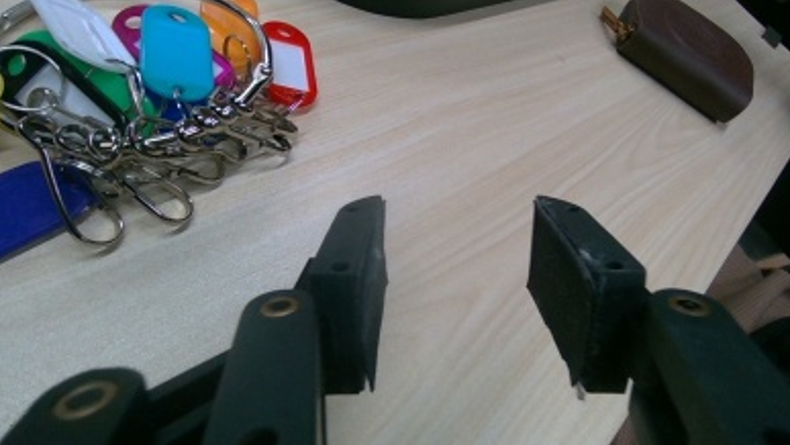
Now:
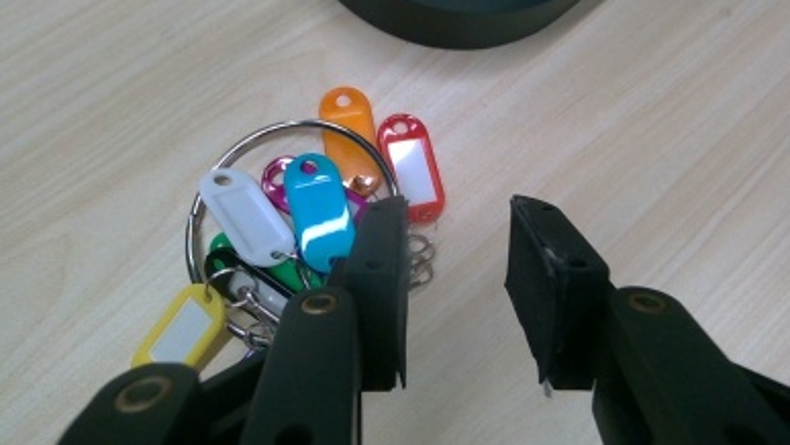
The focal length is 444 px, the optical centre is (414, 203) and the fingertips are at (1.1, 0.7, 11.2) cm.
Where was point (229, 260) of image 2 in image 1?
[38, 54]
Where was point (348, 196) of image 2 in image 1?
[214, 57]
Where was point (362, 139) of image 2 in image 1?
[243, 17]
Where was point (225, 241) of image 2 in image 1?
[43, 36]
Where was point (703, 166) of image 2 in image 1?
[551, 145]
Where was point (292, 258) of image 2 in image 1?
[128, 73]
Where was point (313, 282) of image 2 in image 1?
[146, 106]
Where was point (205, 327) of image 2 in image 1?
out of view
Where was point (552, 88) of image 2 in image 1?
[427, 56]
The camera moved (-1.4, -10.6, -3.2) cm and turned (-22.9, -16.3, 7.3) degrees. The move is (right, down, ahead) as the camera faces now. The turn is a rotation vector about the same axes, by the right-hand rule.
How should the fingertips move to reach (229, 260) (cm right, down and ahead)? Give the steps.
In image 1: (38, 54)
Lens distortion: small
Without the rotation = (38, 54) rotated by (22.9, 16.3, -7.3) degrees = (142, -83)
Shift in y = -83 − 260 = -343 px
Pixels from centre = -83 − 203 = -286 px
Depth = (focal length × move down − pixels from centre × move ahead) ÷ shift = (444 × (-10.6) − (-286) × (-3.2)) ÷ (-343) = (-4706.4 − 915.2) ÷ (-343) = -5621.6 ÷ (-343) = 16.4 cm
Right of the camera = (x − centre x) × depth ÷ focal length = (229 − 414) × 16.4 ÷ 444 = -6.8 cm
Down from the camera = (y − centre y) × depth ÷ focal length = (260 − 203) × 16.4 ÷ 444 = 2.1 cm
From the fingertips = (right, down, depth) − fingertips = (-6.8, 2.1, 16.4) − (1.1, 0.7, 11.2) = (-7.9, 1.4, 5.2) cm
Would closing now pinch that exact spot? no
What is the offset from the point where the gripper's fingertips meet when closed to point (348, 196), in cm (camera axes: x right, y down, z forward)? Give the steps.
In image 1: (214, 57)
Lens distortion: small
Without the rotation = (214, 57) rotated by (22.9, 16.3, -7.3) degrees = (295, -130)
Shift in y = -130 − 196 = -326 px
Pixels from centre = -130 − 203 = -333 px
Depth = (focal length × move down − pixels from centre × move ahead) ÷ shift = (444 × (-10.6) − (-333) × (-3.2)) ÷ (-326) = (-4706.4 − 1065.6) ÷ (-326) = -5772 ÷ (-326) = 17.7 cm
Right of the camera = (x − centre x) × depth ÷ focal length = (348 − 414) × 17.7 ÷ 444 = -2.6 cm
Down from the camera = (y − centre y) × depth ÷ focal length = (196 − 203) × 17.7 ÷ 444 = -0.3 cm
From the fingertips = (right, down, depth) − fingertips = (-2.6, -0.3, 17.7) − (1.1, 0.7, 11.2) = (-3.7, -1.0, 6.5) cm
Would closing now pinch that exact spot? no
